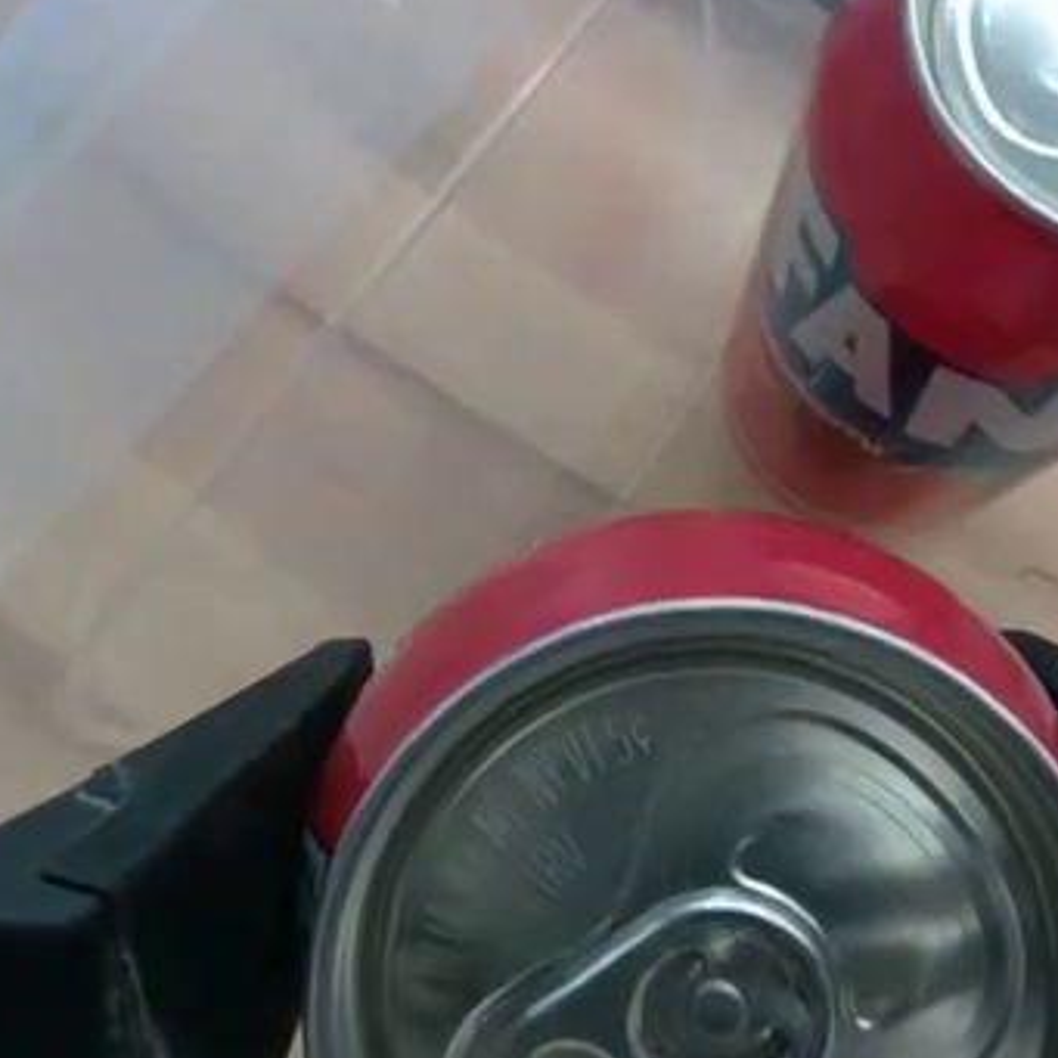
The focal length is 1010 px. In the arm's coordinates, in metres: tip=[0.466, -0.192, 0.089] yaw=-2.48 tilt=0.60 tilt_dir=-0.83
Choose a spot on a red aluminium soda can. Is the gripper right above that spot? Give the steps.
Red aluminium soda can: pixel (705, 805)
Going straight down, the gripper lands at: (709, 696)
Error right in the image: about -0.002 m
Error up in the image: about -0.011 m
Image right, in the arm's axes = (cos(yaw), sin(yaw)) = (cos(-2.48), sin(-2.48)) = (-0.789, -0.614)
Image up, in the arm's axes = (-sin(yaw), cos(yaw)) = (0.614, -0.789)
Move = error right * image right + error up * image up = -0.002 * (-0.789, -0.614) + (-0.011) * (0.614, -0.789) = (-0.005, 0.010) m
Goal = tip + move = (0.466, -0.192) + (-0.005, 0.010) = (0.461, -0.182) m
Distance to move = sqrt((-0.005)^2 + 0.010^2) = 0.011 m
Lined up (within 0.02 m)? 0.011 < 0.02, so yes
